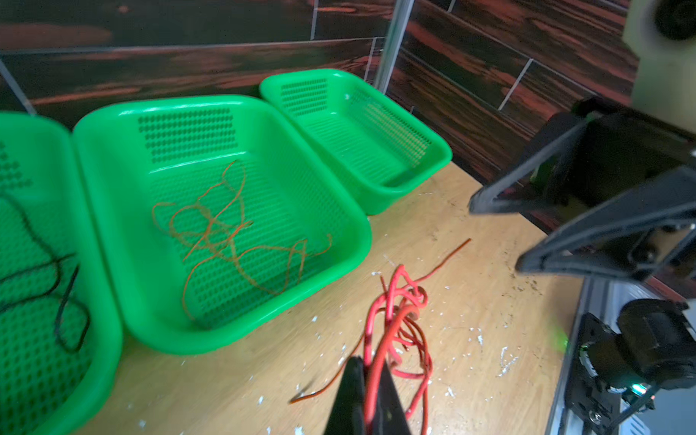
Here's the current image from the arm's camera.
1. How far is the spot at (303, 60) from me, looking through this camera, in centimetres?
59.2
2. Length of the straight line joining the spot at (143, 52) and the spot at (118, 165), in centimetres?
16.4
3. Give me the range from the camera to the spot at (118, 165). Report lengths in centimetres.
37.3
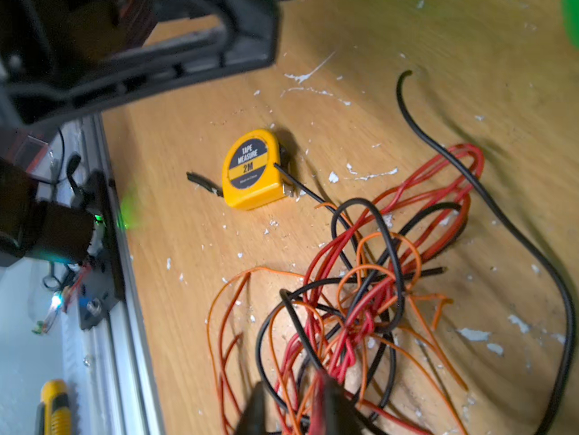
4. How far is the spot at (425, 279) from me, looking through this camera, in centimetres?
16.8
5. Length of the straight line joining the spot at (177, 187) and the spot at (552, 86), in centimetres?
31.3
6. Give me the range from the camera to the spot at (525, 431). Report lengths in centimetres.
12.9
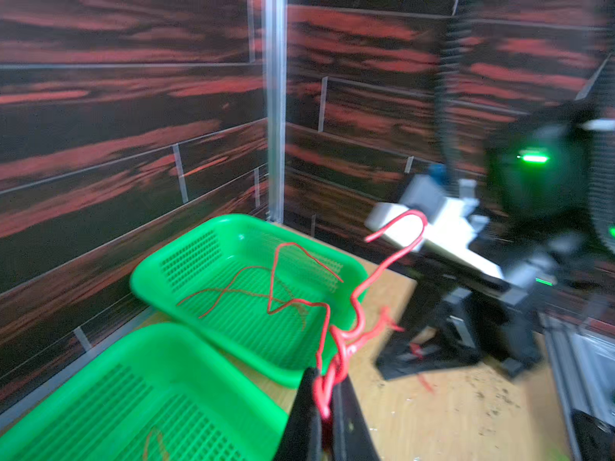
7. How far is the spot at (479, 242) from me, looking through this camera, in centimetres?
19.4
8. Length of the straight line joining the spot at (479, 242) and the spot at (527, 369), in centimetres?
8.6
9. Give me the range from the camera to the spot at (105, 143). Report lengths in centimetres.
38.0
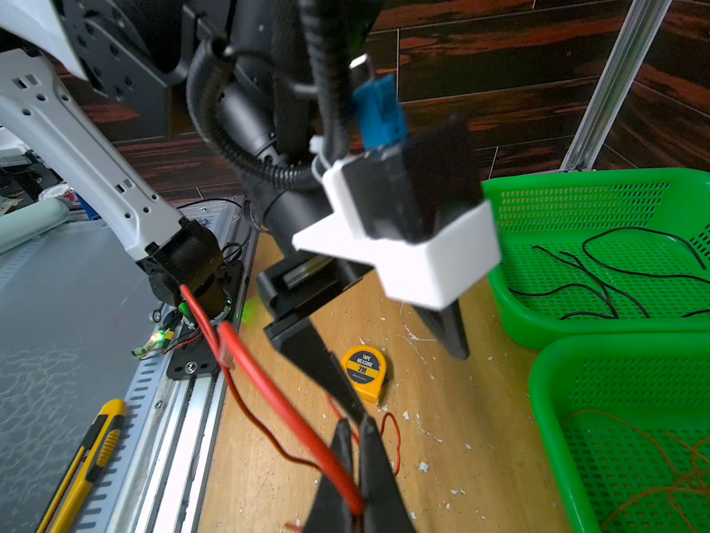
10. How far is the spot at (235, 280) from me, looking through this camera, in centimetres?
50.3
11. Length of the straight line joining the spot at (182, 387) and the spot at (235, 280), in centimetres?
16.9
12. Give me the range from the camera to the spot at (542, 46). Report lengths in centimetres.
54.3
